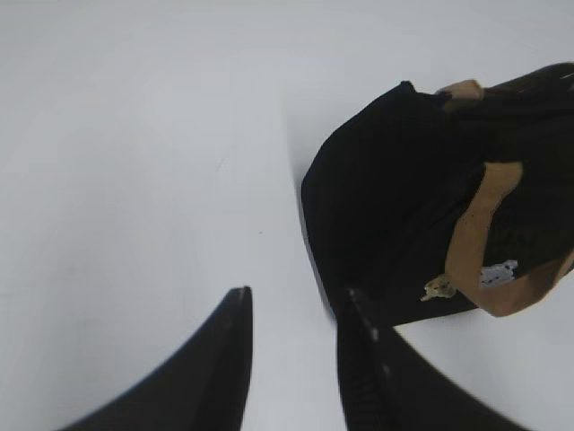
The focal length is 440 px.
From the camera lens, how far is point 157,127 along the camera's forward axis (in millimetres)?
437

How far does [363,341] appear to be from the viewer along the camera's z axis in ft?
0.291

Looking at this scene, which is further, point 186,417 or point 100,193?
point 100,193

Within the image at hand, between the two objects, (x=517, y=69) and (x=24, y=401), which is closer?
(x=24, y=401)

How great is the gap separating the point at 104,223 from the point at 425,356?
0.959 ft

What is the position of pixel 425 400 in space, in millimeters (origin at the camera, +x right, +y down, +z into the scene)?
(21, 31, 69)

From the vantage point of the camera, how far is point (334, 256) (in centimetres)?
34.3

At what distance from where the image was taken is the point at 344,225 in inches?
12.73

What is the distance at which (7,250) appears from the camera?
0.363m

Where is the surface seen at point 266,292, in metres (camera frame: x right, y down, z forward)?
(-0.019, 0.075, 0.370)

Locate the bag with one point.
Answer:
(403, 206)

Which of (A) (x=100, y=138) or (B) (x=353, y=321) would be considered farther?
(A) (x=100, y=138)

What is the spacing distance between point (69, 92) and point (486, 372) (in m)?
0.461

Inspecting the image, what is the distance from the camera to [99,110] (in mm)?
438

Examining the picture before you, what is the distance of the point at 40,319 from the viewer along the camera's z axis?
342mm

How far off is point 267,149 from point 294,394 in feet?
0.739

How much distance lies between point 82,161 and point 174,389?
386mm

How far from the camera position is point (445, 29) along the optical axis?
0.551 m
